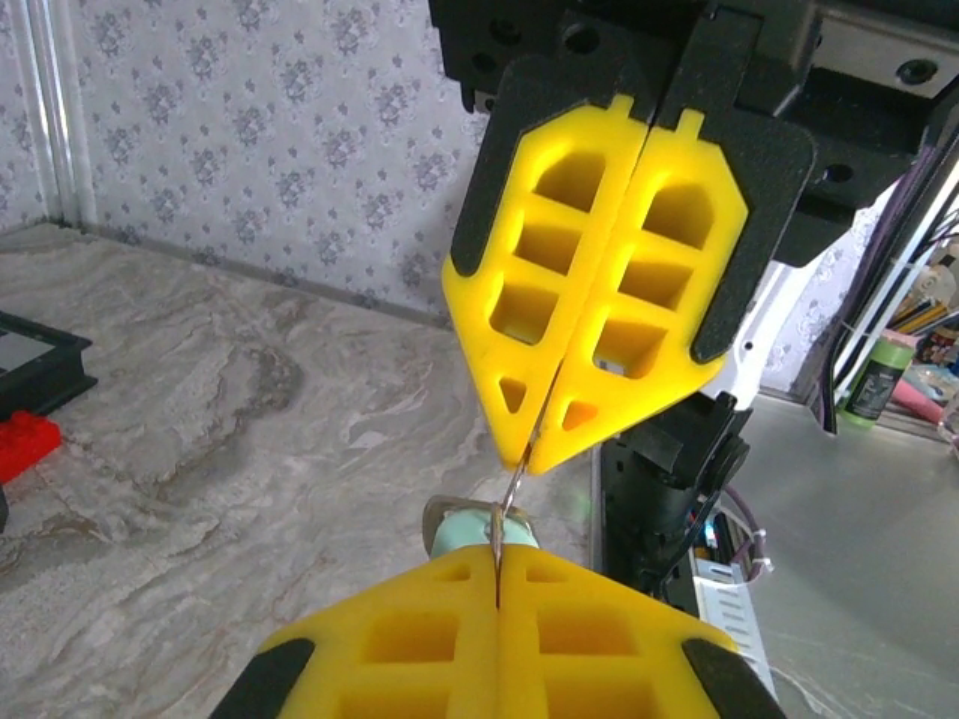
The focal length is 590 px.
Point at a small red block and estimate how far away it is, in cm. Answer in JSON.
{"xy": [23, 444], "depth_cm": 40.9}
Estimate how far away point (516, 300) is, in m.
0.105
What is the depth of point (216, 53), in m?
0.683
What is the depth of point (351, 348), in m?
0.639
